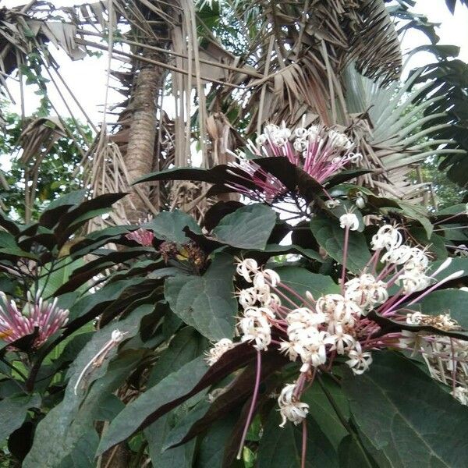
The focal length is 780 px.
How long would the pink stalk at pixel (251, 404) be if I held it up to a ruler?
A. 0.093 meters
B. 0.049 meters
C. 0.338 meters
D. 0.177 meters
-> A
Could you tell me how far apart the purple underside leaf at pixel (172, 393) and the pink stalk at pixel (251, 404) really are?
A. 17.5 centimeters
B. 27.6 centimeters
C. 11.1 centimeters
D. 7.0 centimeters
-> D
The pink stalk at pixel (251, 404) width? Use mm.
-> 3 millimeters
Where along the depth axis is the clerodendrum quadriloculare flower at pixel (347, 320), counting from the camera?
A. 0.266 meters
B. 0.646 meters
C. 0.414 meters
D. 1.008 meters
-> B
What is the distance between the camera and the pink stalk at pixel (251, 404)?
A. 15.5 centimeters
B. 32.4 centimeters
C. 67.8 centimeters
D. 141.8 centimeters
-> C
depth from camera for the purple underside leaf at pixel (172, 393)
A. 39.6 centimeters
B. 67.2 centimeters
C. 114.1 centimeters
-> B
